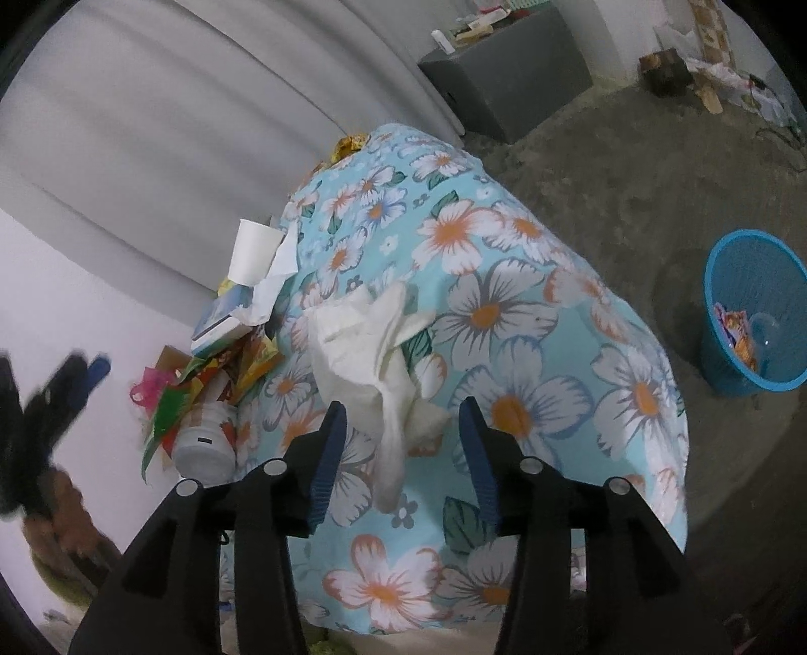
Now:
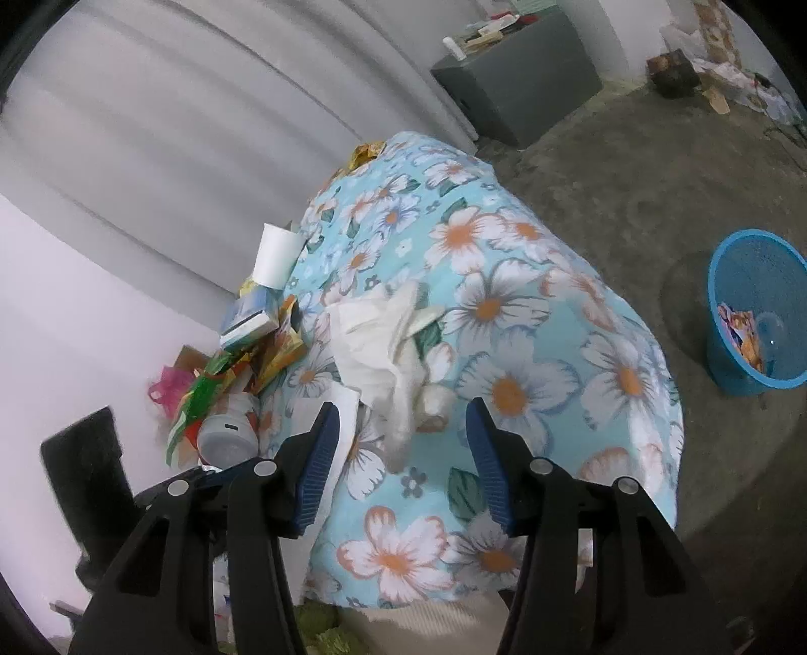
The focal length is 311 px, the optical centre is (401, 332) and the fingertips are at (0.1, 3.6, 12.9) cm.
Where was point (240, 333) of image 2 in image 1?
[210, 338]
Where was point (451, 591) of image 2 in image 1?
[447, 620]
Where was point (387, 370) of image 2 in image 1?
[371, 385]
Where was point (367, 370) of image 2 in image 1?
[349, 383]
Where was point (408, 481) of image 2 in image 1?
[398, 509]
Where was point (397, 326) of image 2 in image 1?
[384, 333]
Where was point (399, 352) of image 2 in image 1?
[385, 364]
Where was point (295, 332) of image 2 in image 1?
[269, 339]
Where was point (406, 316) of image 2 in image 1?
[393, 322]
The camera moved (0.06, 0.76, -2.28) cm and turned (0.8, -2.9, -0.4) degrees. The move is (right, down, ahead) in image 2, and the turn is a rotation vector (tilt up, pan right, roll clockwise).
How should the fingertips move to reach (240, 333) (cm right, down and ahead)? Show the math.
Match in image 1: (210, 338)
Lens distortion: too large to triangulate
Depth by eye ~ 31.8 cm
Right of the camera ~ -18.1 cm
Down from the camera ~ 0.1 cm
From the fingertips = (right, down, depth) - fingertips = (-18.1, 0.1, 31.8) - (0.1, 3.6, 12.9) = (-18.2, -3.5, 18.9) cm
Between the fingers? no
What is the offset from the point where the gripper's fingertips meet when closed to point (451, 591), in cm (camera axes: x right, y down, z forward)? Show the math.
Match in image 1: (447, 620)
Lens distortion: too large to triangulate
Depth by eye ~ 12.1 cm
Right of the camera ~ 2.7 cm
Down from the camera ~ 13.8 cm
From the fingertips = (right, down, depth) - fingertips = (2.7, 13.8, 12.1) - (0.1, 3.6, 12.9) = (2.6, 10.2, -0.8) cm
Between the fingers? no
